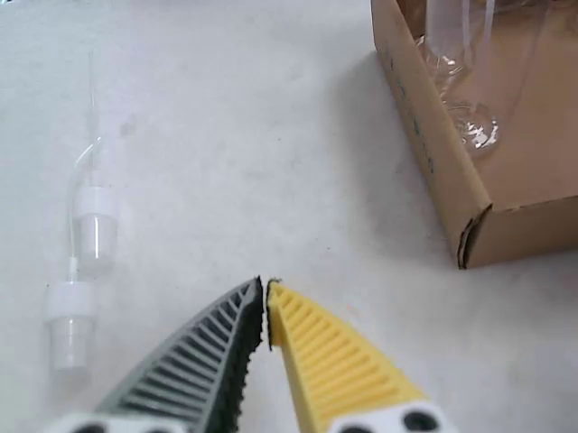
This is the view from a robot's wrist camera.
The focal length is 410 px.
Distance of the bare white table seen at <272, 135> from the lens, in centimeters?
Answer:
approx. 28.0 centimeters
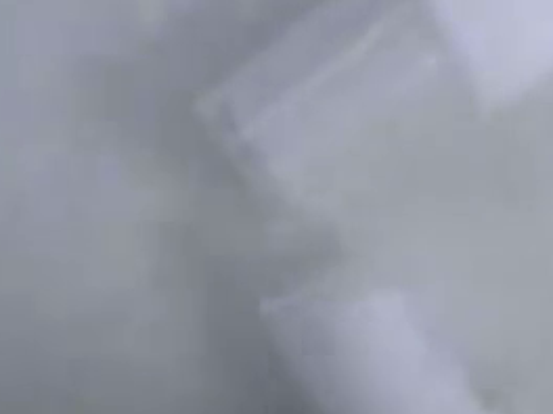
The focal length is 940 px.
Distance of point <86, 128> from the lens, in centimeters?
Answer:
approx. 12.4 centimeters
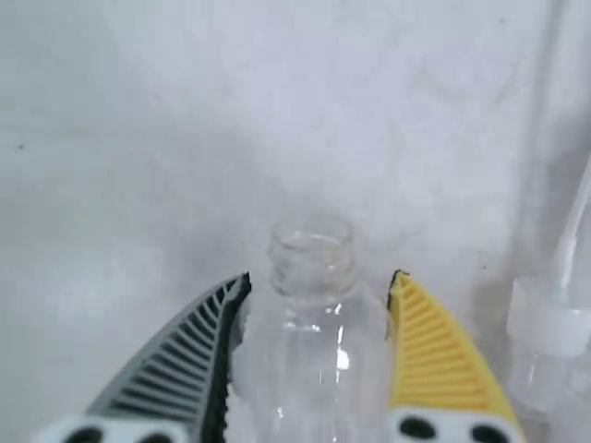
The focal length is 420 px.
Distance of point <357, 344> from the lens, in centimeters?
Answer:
approx. 10.5 centimeters
